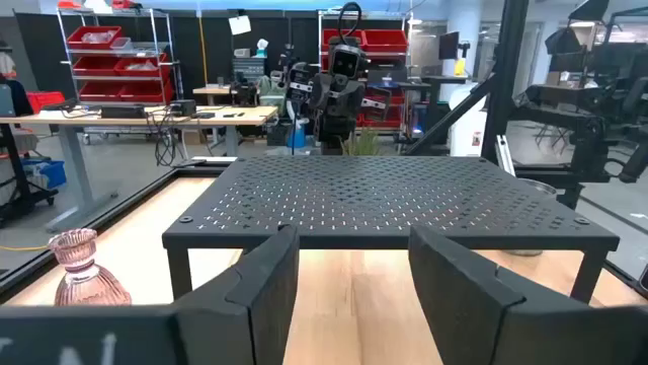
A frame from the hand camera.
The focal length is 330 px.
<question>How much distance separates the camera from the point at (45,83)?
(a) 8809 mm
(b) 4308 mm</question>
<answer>b</answer>
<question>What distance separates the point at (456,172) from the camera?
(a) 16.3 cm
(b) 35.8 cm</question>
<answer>b</answer>
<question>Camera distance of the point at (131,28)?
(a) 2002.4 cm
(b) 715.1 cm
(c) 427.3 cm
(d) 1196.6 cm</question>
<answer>c</answer>
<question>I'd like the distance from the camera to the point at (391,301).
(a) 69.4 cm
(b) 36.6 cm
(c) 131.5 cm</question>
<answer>b</answer>
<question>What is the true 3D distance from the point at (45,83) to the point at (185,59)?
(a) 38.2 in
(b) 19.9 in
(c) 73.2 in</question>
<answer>c</answer>
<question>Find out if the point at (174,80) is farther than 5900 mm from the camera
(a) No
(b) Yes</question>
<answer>a</answer>
